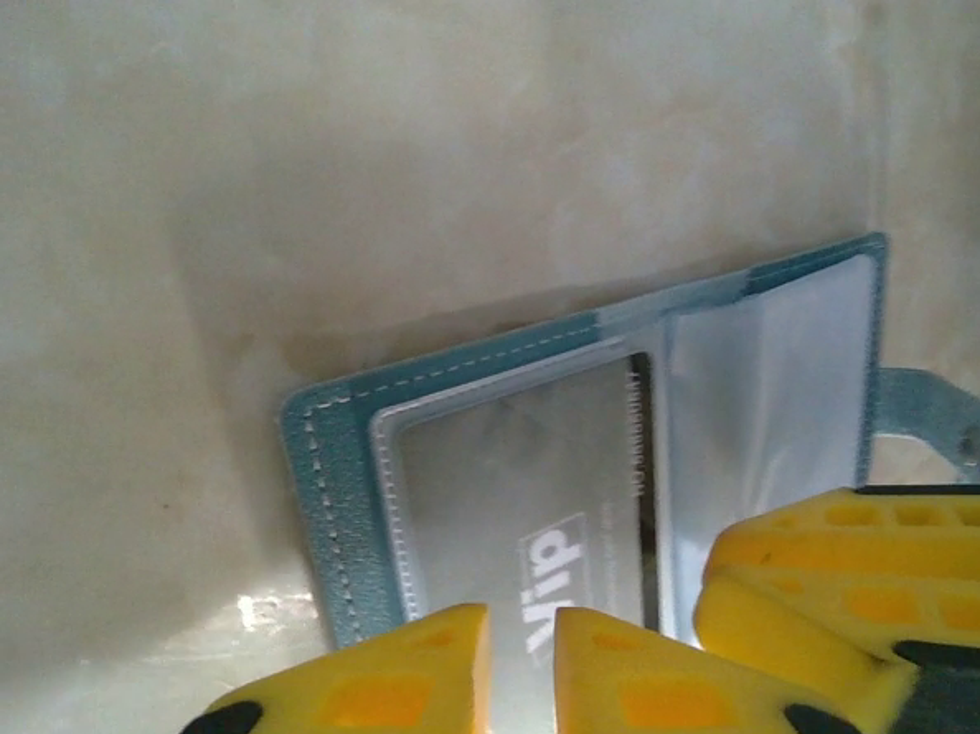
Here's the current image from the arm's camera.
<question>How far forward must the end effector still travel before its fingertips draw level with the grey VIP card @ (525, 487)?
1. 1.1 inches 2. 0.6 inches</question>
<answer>1.</answer>
